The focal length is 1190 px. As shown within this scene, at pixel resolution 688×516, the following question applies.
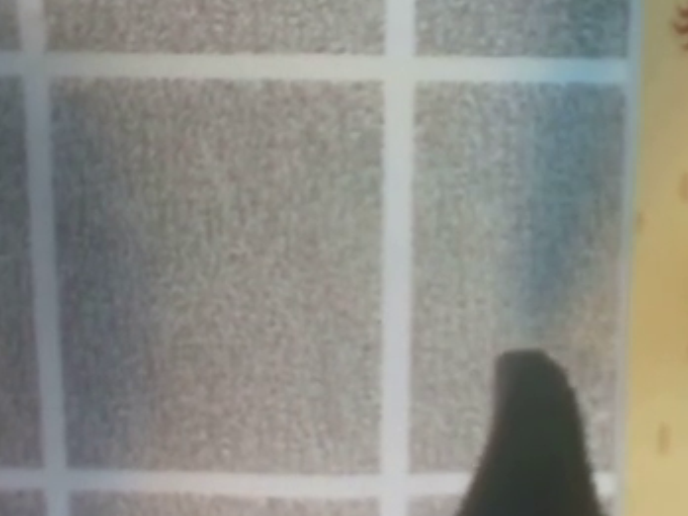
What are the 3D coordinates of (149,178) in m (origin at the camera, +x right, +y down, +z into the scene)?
(-0.021, -0.009, 0.132)

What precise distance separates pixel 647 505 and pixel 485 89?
0.05 m

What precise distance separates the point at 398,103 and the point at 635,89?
2.6 centimetres

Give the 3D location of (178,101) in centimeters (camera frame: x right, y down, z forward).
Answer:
(-1.8, -1.7, 13.0)

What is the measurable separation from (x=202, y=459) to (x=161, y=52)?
0.05 meters

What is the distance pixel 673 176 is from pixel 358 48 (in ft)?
0.12

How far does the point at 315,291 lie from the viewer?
5.31 inches

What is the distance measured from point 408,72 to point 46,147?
4.0cm

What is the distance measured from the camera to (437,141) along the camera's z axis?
5.13 inches

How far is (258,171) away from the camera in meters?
0.13

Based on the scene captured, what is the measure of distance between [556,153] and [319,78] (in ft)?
0.09

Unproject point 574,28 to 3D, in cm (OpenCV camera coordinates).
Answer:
(2.5, -2.5, 12.7)

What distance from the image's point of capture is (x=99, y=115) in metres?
0.13

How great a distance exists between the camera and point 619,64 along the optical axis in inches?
5.07

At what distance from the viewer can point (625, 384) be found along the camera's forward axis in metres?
0.14

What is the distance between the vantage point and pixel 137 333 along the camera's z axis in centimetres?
13.6

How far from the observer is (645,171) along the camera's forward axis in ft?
0.41

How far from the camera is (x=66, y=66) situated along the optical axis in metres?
0.13
